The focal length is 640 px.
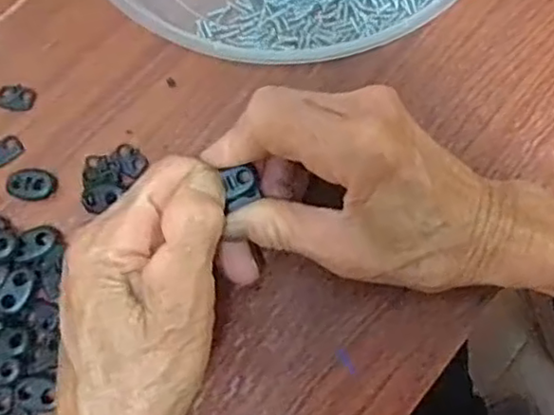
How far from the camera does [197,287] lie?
9.73 inches

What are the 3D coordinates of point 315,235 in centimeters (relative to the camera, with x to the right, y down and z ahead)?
(1.7, 1.1, 26.1)

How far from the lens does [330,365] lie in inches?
11.66

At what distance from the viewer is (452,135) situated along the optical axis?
310mm

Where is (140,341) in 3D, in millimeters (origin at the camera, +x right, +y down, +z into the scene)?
(-45, 46, 242)

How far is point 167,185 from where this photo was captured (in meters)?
0.265

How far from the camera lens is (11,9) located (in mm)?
370

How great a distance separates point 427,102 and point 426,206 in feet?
0.318

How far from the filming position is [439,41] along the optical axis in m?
0.326

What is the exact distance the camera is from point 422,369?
0.287m

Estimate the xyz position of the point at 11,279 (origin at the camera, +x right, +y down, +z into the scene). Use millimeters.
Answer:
(-117, 31, 321)

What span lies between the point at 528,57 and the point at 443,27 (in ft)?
0.158

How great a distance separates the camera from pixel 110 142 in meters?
0.338

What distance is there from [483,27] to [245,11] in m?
0.128

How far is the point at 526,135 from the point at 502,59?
4.5 cm

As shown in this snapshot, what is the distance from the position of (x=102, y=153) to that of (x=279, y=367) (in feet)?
0.447

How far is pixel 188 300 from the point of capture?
24.4cm

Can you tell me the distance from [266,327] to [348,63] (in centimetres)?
13.8
